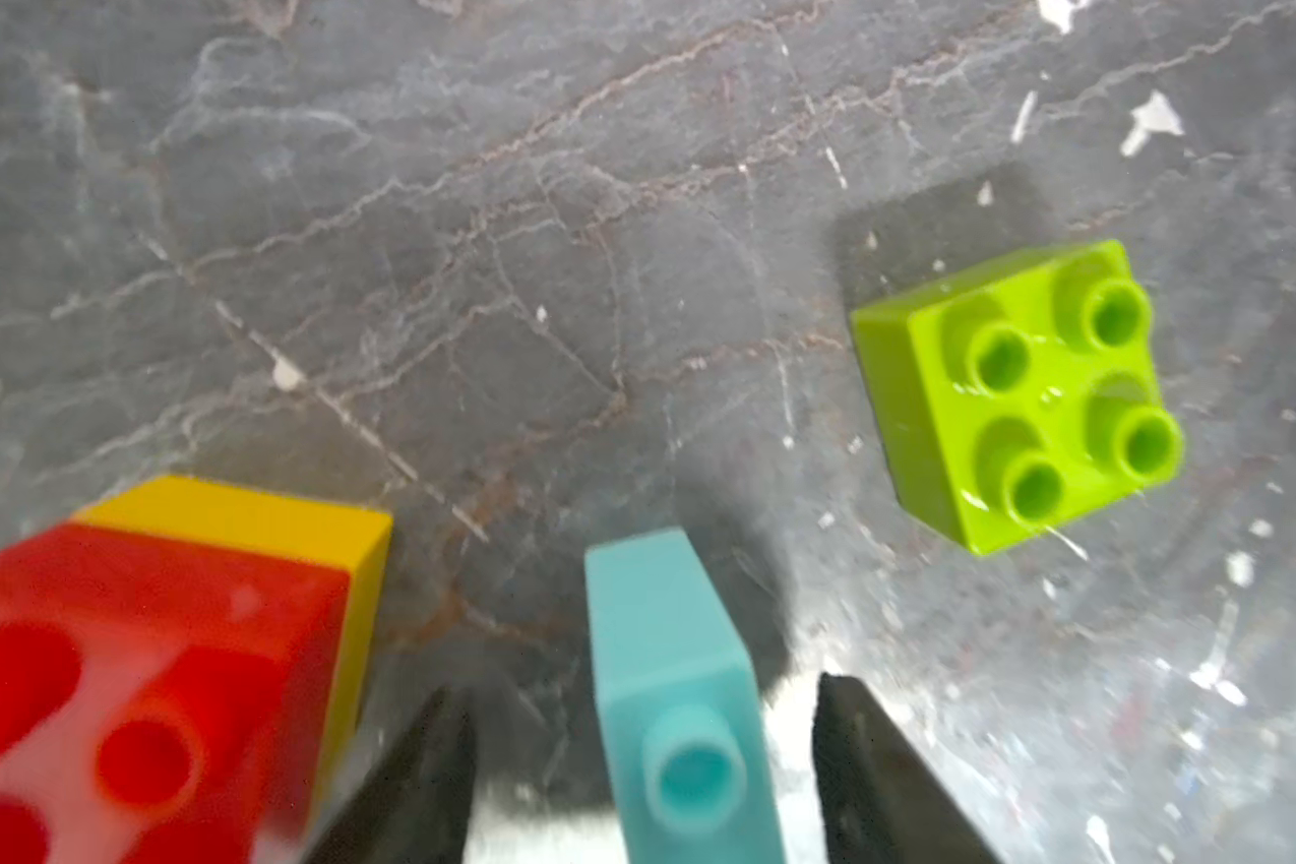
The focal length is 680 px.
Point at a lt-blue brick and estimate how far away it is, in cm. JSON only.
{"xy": [665, 604], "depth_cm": 8.1}
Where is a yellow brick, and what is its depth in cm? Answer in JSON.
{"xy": [263, 515], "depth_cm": 8.8}
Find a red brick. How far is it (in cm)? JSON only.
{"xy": [93, 743], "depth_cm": 5.5}
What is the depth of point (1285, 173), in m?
0.113
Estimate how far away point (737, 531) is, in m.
0.104
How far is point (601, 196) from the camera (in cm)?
9.9
